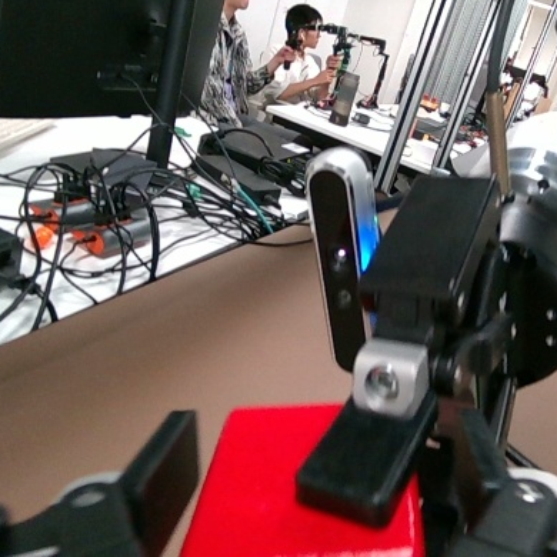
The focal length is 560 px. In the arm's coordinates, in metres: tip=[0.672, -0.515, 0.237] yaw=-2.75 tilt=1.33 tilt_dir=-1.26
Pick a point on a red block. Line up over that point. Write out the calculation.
Red block: at (249, 514)
Spot straight below the gripper: (325, 429)
Gap right in the image: about -0.017 m
Gap up in the image: about -0.035 m
Image right, in the arm's axes = (cos(yaw), sin(yaw)) = (cos(-2.75), sin(-2.75)) = (-0.924, -0.382)
Image up, in the arm's axes = (-sin(yaw), cos(yaw)) = (0.382, -0.924)
Move = gap right * image right + gap up * image up = -0.017 * (-0.924, -0.382) + (-0.035) * (0.382, -0.924) = (0.002, 0.039) m
New position = tip + move = (0.672, -0.515) + (0.002, 0.039) = (0.674, -0.476) m
Length of the move = sqrt(0.002^2 + 0.039^2) = 0.039 m
Lined up before the move (within 0.02 m)? 0.039 >= 0.02, so no
